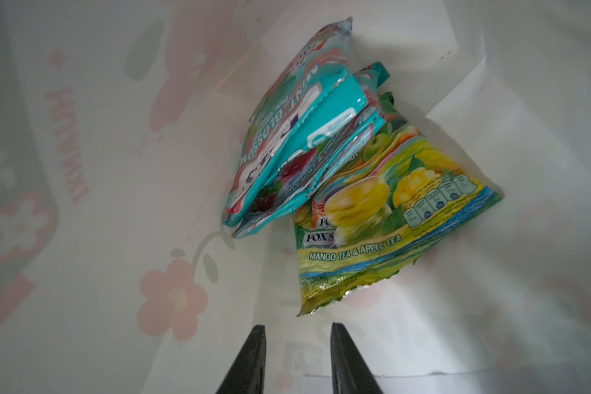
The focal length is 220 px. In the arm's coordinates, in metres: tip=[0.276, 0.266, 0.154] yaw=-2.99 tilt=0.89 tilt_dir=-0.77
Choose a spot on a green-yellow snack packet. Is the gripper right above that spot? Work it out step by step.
Green-yellow snack packet: at (401, 196)
Spot straight below the gripper: (363, 305)
Error right in the image: about 0.030 m
Error up in the image: about 0.070 m
Image right, in the arm's axes = (cos(yaw), sin(yaw)) = (cos(-2.99), sin(-2.99)) = (-0.989, -0.151)
Image up, in the arm's axes = (-sin(yaw), cos(yaw)) = (0.151, -0.989)
Move = error right * image right + error up * image up = 0.030 * (-0.989, -0.151) + 0.070 * (0.151, -0.989) = (-0.019, -0.074) m
New position = tip + move = (0.276, 0.266) + (-0.019, -0.074) = (0.257, 0.192) m
Length of the move = sqrt((-0.019)^2 + (-0.074)^2) = 0.076 m
Lined up (within 0.02 m)? 0.076 >= 0.02, so no
